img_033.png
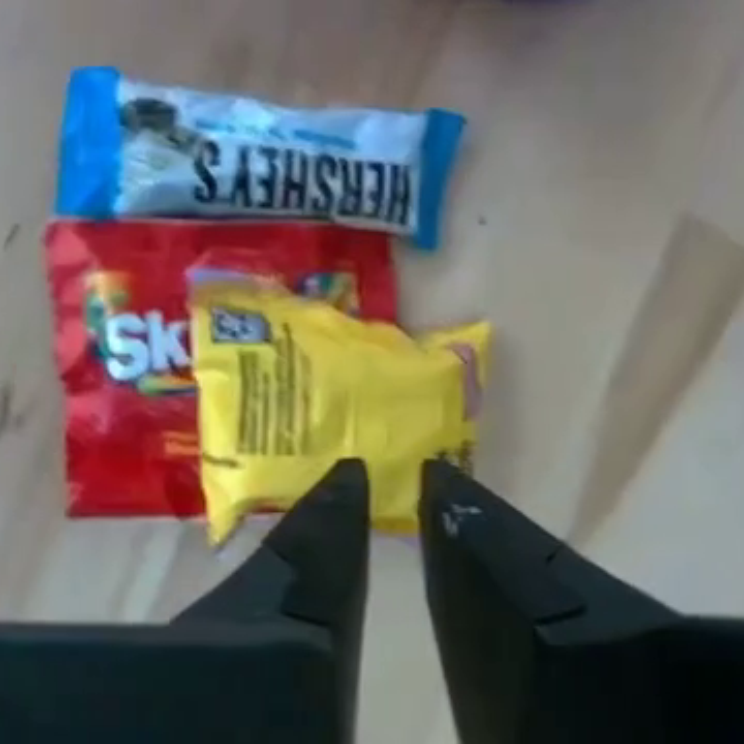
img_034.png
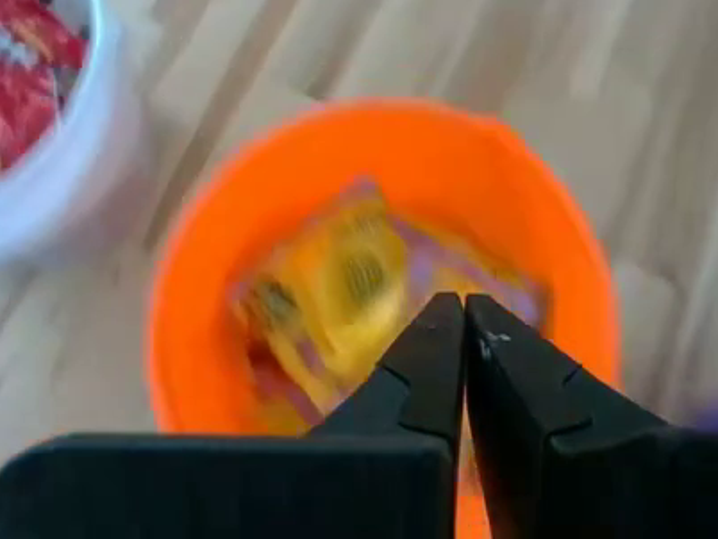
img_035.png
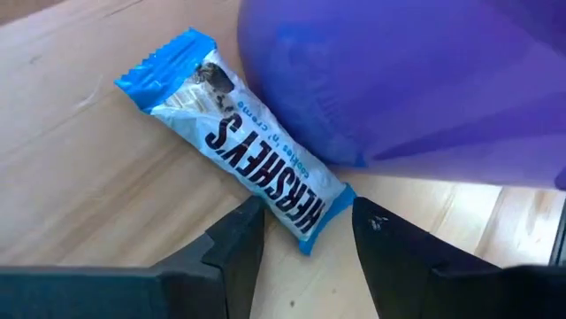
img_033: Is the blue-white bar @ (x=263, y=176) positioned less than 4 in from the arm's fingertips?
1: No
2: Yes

2

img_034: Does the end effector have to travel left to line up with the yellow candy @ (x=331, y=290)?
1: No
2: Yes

2

